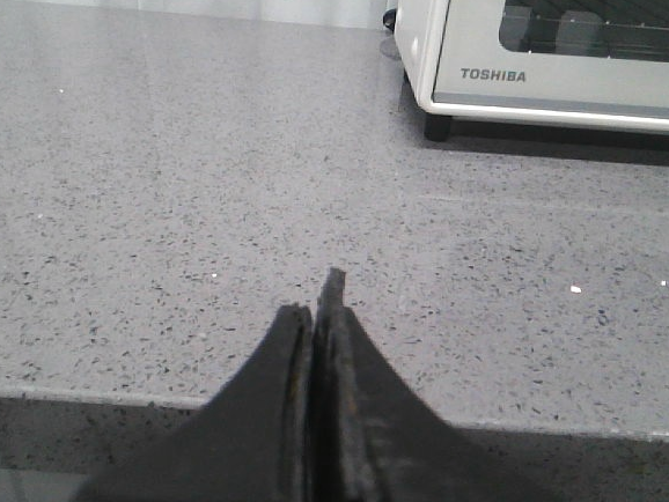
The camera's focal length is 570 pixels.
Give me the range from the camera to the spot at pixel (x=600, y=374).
0.212 meters or so.
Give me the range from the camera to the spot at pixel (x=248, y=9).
0.713 meters or so.
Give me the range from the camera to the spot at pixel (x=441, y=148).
0.384 meters or so.
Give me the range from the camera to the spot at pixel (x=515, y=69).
0.356 meters or so.
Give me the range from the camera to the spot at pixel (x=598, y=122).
0.348 meters or so.
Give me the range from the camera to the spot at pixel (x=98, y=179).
0.311 meters or so.
